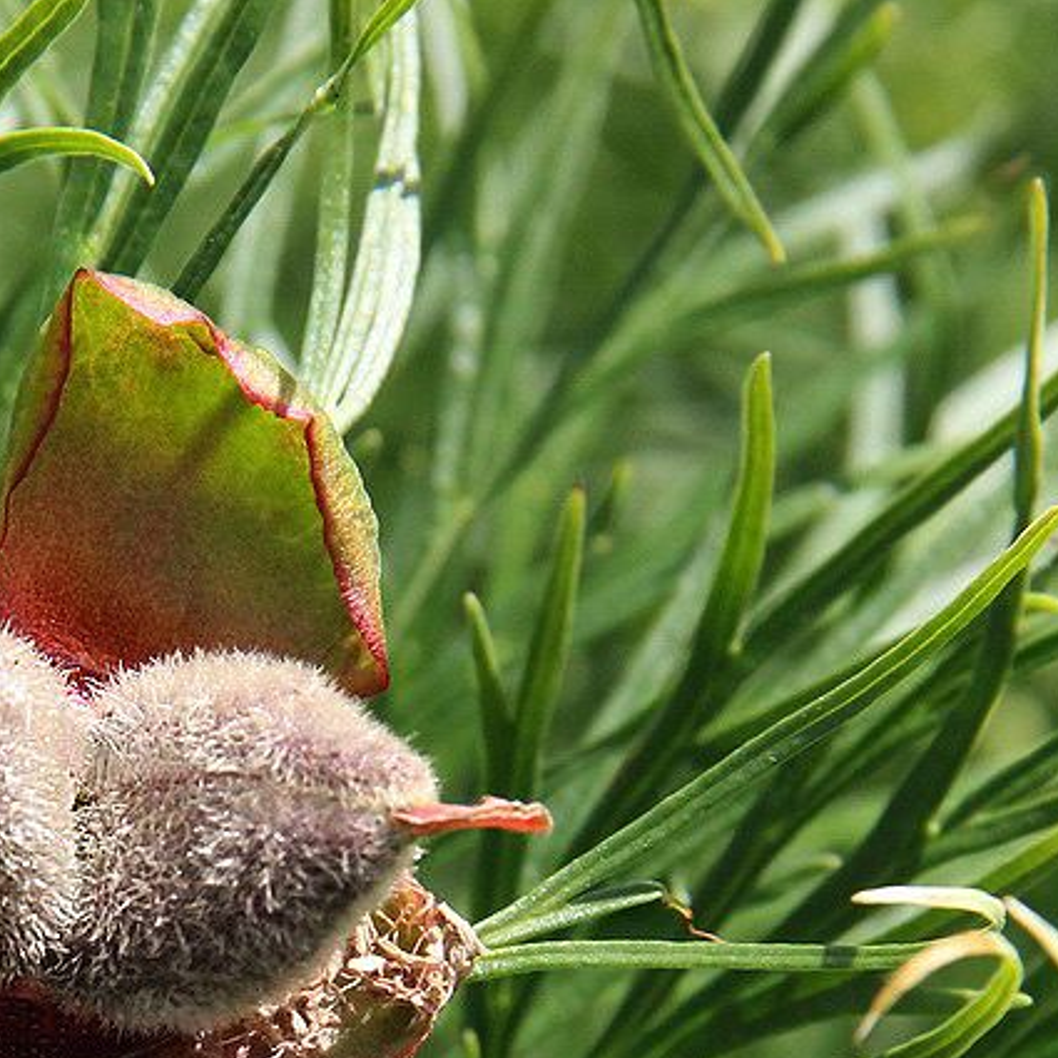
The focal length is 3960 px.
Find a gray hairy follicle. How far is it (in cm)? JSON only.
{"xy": [240, 840], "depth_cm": 18.6}
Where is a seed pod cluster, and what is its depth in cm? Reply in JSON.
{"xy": [113, 820], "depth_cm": 19.1}
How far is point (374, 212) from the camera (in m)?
0.21
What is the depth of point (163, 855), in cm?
18.8
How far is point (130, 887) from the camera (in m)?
0.19
